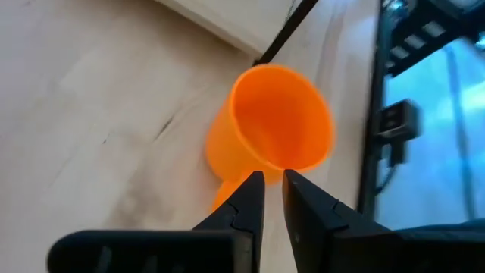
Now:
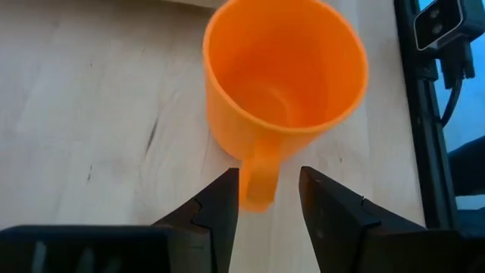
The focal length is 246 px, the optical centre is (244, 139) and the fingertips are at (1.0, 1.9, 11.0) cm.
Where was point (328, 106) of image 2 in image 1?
[300, 157]
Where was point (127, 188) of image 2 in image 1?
[131, 161]
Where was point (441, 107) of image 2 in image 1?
[380, 180]
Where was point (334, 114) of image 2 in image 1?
[303, 164]
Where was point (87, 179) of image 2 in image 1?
[101, 143]
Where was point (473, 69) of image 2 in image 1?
[405, 159]
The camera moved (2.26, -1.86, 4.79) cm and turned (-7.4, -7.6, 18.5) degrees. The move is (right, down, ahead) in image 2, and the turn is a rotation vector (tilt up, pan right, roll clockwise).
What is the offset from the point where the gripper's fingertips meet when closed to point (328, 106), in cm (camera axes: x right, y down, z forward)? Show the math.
In image 1: (300, 157)
Lens distortion: small
Corrected for the turn = (300, 157) rotated by (7.4, 7.6, -18.5) degrees = (333, 101)
Disparity in x = 333 - 328 = 5 px, too small to triangulate
Depth by eye ≈ 15.4 cm
Right of the camera = (x - centre x) · depth / focal length = (328 - 244) · 15.4 / 246 = 5.3 cm
Down from the camera = (y - centre y) · depth / focal length = (106 - 139) · 15.4 / 246 = -2.1 cm
Offset = (right, down, depth) - fingertips = (5.3, -2.1, 15.4) - (1.0, 1.9, 11.0) = (4.3, -4.0, 4.4) cm
Would closing now pinch that exact spot? no
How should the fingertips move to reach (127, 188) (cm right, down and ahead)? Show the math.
In image 1: (131, 161)
Lens distortion: small
Corrected for the turn = (131, 161) rotated by (7.4, 7.6, -18.5) degrees = (176, 157)
Disparity in x = 176 - 127 = 49 px
Pixels from centre = 176 - 244 = -68 px
Depth = (focal length · move right - pixels from centre · move ahead) / disparity = (246 · 2.26 - (-68) · 4.79) / 49 = (555.96 - (-325.72)) / 49 = 881.68 / 49 = 18.0 cm
Right of the camera = (x - centre x) · depth / focal length = (127 - 244) · 18.0 / 246 = -8.6 cm
Down from the camera = (y - centre y) · depth / focal length = (188 - 139) · 18.0 / 246 = 3.6 cm
Offset = (right, down, depth) - fingertips = (-8.6, 3.6, 18.0) - (1.0, 1.9, 11.0) = (-9.6, 1.7, 7.0) cm
Would closing now pinch that exact spot? no
